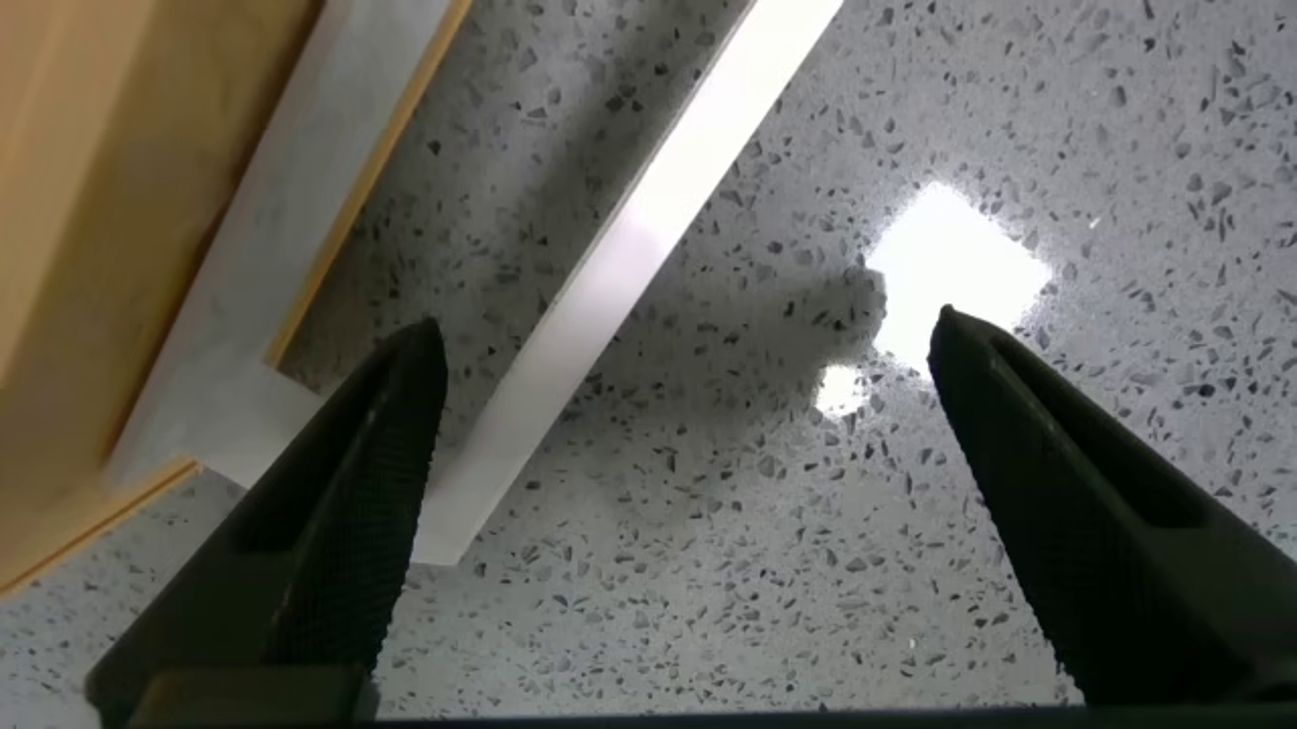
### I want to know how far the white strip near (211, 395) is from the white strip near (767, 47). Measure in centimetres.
10.6

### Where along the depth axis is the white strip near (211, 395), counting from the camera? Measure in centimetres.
11.1

